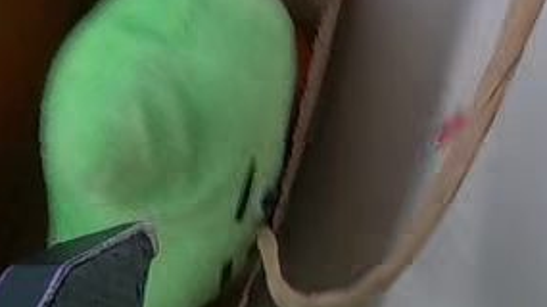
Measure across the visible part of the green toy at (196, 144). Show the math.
Real size ≈ 6.2 cm
Endpoints: (42, 119), (283, 159)
Size in pixels = √((283 − 42)² + (159 − 119)²) = 244 px
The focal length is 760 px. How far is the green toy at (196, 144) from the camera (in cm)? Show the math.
Distance = focal length × real size ÷ size in pixels = 760 × 6.2 ÷ 244 = 19.3 cm
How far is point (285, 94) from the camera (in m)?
0.208
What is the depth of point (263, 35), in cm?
20.1
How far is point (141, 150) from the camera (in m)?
0.177
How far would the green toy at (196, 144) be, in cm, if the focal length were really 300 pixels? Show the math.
Distance = focal length × real size ÷ size in pixels = 300 × 6.2 ÷ 244 = 7.6 cm
